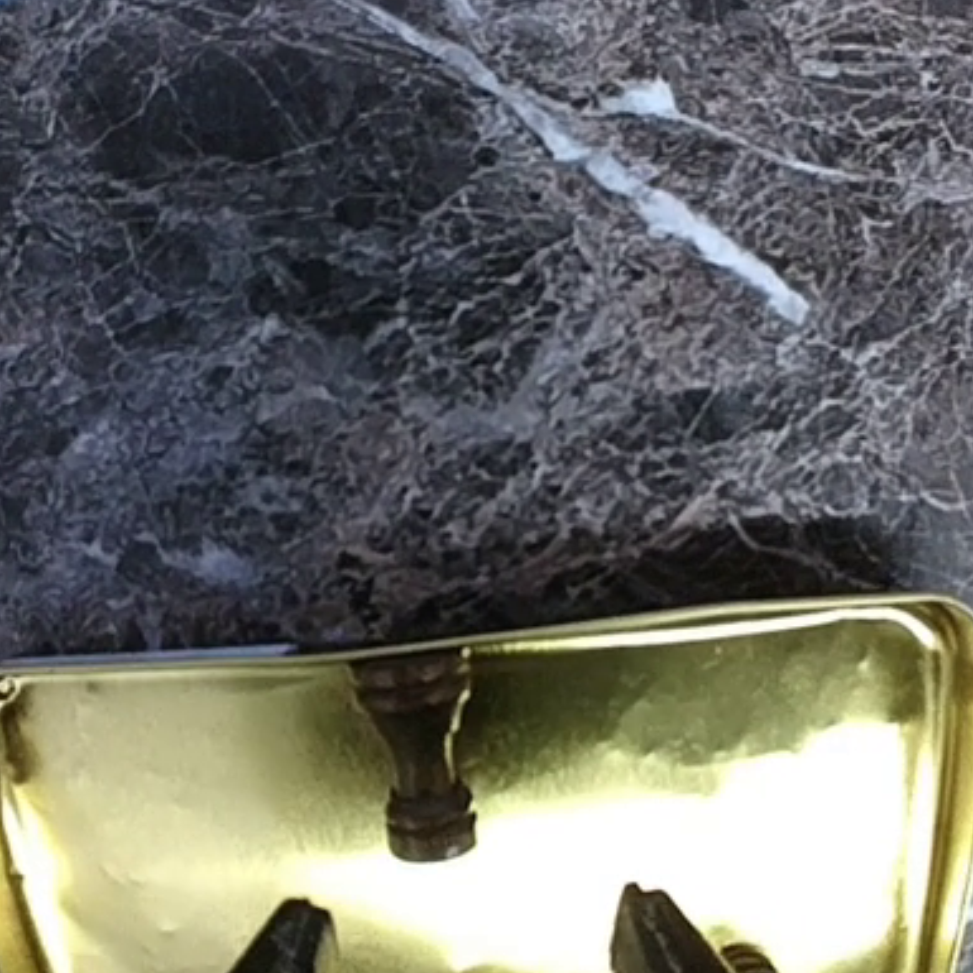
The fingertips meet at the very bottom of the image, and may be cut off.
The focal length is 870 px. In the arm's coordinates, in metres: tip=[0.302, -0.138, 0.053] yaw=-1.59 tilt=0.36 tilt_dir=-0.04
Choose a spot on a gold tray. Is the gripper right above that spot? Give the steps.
Gold tray: at (767, 761)
Spot straight below the gripper: (474, 840)
Gap right in the image ~ 0.048 m
Gap up in the image ~ 0.003 m
Image right, in the arm's axes = (cos(yaw), sin(yaw)) = (cos(-1.59), sin(-1.59)) = (-0.019, -1.000)
Image up, in the arm's axes = (-sin(yaw), cos(yaw)) = (1.000, -0.019)
Move = gap right * image right + gap up * image up = 0.048 * (-0.019, -1.000) + 0.003 * (1.000, -0.019) = (0.002, -0.048) m
New position = tip + move = (0.302, -0.138) + (0.002, -0.048) = (0.304, -0.186) m
Length of the move = sqrt(0.002**2 + (-0.048)**2) = 0.048 m
Lined up (within 0.02 m)? 0.048 >= 0.02, so no
